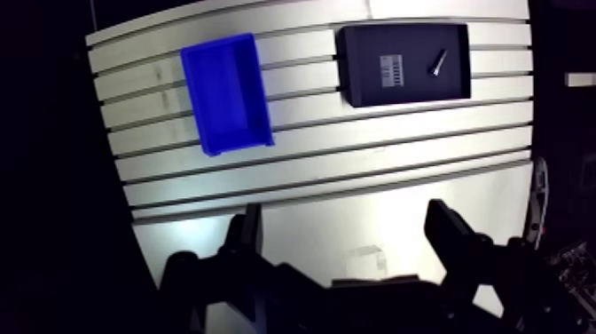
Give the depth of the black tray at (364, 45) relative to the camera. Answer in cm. 49.1 cm.
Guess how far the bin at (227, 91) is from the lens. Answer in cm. 51.6 cm.
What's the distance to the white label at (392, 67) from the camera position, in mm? 503 mm.
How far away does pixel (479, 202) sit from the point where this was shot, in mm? 583 mm.
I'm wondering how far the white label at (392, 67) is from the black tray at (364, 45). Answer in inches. 2.3 in.
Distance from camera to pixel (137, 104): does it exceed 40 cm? Yes.
